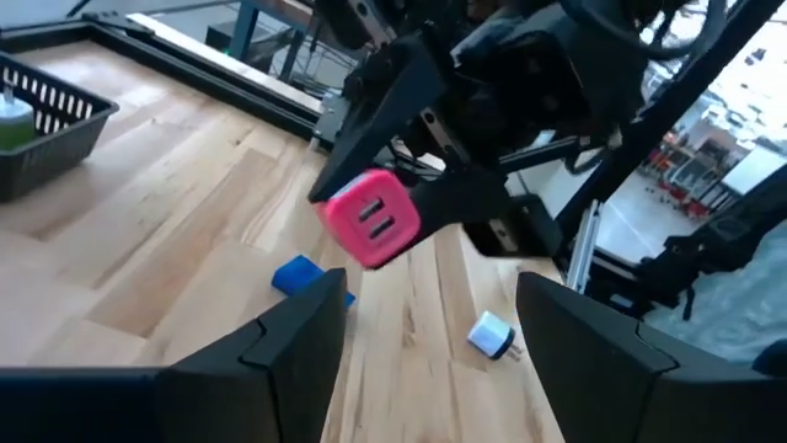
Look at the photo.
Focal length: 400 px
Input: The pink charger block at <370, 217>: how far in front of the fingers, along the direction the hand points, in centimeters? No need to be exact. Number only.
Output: 6
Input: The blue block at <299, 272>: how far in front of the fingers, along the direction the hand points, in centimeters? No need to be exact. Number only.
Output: 20
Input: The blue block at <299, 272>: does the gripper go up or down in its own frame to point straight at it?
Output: down
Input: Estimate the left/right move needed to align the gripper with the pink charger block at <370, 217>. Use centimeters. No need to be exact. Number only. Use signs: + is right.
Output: -2
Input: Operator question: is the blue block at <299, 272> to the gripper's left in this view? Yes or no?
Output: yes
